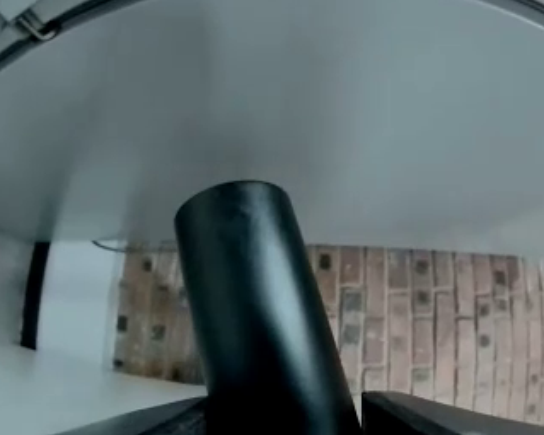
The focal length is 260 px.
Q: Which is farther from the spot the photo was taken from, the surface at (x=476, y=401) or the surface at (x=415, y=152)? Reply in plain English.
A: The surface at (x=476, y=401) lies farther out.
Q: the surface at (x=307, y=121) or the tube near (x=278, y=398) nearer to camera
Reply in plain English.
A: the tube near (x=278, y=398)
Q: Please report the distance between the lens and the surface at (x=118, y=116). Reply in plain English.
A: Its depth is about 21.4 cm.
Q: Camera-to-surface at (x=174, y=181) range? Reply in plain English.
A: The camera is 32.5 cm from the surface at (x=174, y=181).
